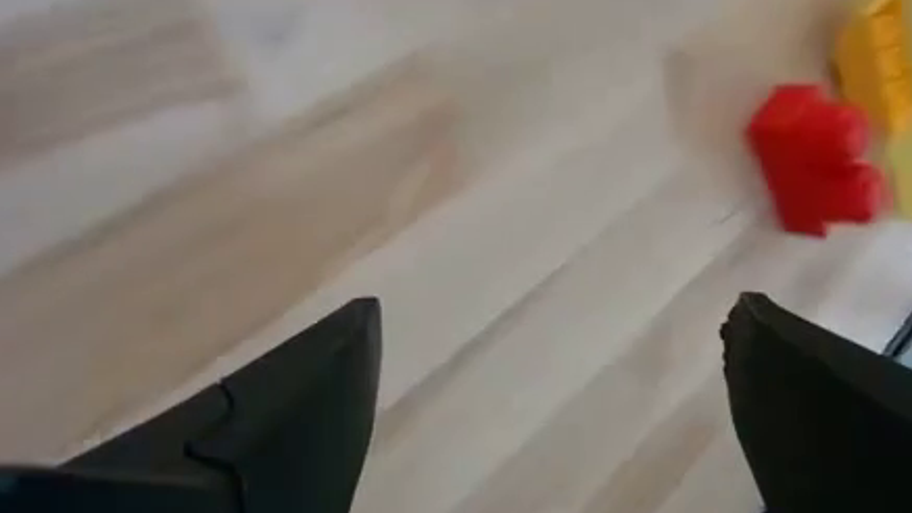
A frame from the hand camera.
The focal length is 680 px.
Euclidean distance, fingertips → the red block at pixel 806,128?
20.6 cm
